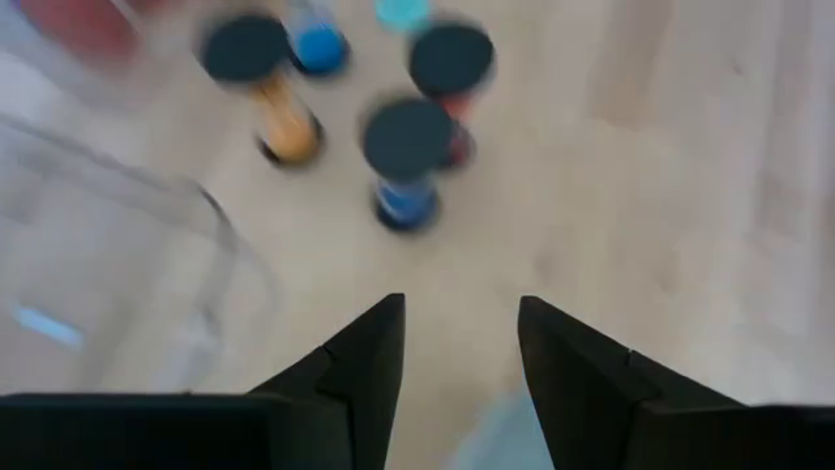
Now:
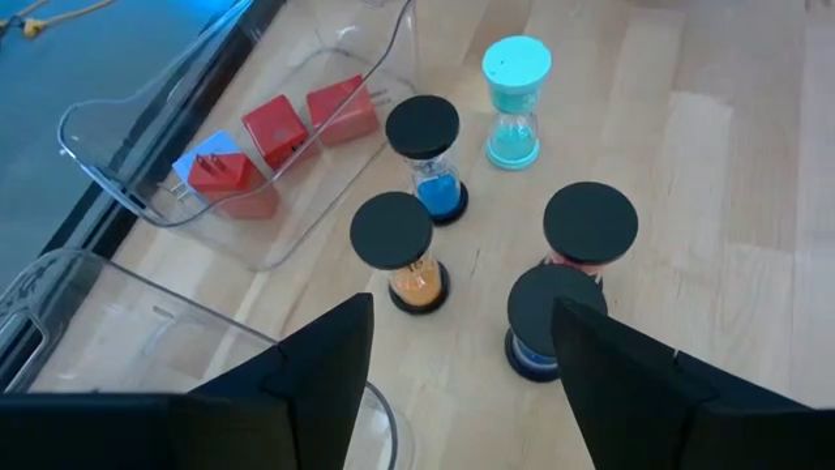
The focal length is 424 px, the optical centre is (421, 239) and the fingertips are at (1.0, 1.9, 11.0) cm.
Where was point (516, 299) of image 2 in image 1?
[372, 135]
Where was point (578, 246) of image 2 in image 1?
[438, 76]
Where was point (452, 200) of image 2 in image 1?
[328, 49]
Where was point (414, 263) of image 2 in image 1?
[271, 89]
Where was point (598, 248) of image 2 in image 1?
[455, 78]
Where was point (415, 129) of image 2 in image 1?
out of view
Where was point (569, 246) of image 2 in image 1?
[429, 77]
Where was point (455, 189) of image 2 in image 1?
[334, 39]
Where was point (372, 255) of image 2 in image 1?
[225, 71]
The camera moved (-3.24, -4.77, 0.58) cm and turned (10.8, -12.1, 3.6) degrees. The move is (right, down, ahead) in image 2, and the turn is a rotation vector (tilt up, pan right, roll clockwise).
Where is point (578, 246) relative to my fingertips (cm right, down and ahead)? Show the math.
In image 1: (438, 76)
Lens distortion: small
With the camera's turn undone = (438, 76) rotated by (-10.8, 12.1, -3.6) degrees = (519, 156)
Disparity in y = 156 - 246 = -90 px
Pixels from centre = 156 - 239 = -83 px
Depth = (focal length * move down - pixels from centre * move ahead) / disparity = (424 * (-4.77) - (-83) * 0.58) / (-90) = (-2022.48 - (-48.14)) / (-90) = -1974.34 / (-90) = 21.9 cm
Right of the camera = (x - centre x) * depth / focal length = (578 - 421) * 21.9 / 424 = 8.1 cm
Down from the camera = (y - centre y) * depth / focal length = (246 - 239) * 21.9 / 424 = 0.4 cm
Offset = (right, down, depth) - fingertips = (8.1, 0.4, 21.9) - (1.0, 1.9, 11.0) = (7.1, -1.5, 10.9) cm
Is that point where the fingertips would close? no
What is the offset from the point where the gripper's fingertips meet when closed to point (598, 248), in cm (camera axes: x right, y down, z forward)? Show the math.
In image 1: (455, 78)
Lens distortion: small
With the camera's turn undone = (455, 78) rotated by (-10.8, 12.1, -3.6) degrees = (536, 156)
Disparity in y = 156 - 248 = -92 px
Pixels from centre = 156 - 239 = -83 px
Depth = (focal length * move down - pixels from centre * move ahead) / disparity = (424 * (-4.77) - (-83) * 0.58) / (-92) = (-2022.48 - (-48.14)) / (-92) = -1974.34 / (-92) = 21.5 cm
Right of the camera = (x - centre x) * depth / focal length = (598 - 421) * 21.5 / 424 = 9.0 cm
Down from the camera = (y - centre y) * depth / focal length = (248 - 239) * 21.5 / 424 = 0.5 cm
Offset = (right, down, depth) - fingertips = (9.0, 0.5, 21.5) - (1.0, 1.9, 11.0) = (8.0, -1.4, 10.5) cm
Is that point where the fingertips would close? no
